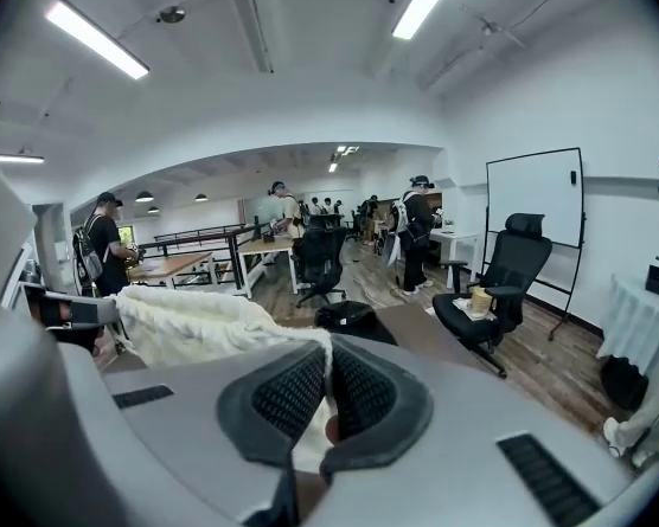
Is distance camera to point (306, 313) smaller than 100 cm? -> no
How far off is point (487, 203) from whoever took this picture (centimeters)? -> Maybe 175.3 cm.
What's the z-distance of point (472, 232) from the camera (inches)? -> Its depth is about 89.1 in.
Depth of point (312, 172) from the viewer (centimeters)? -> Roughly 466.7 cm from the viewpoint.
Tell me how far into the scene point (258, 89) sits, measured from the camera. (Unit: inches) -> It's about 68.8 in away.
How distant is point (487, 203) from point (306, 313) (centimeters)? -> Approximately 268.2 cm.
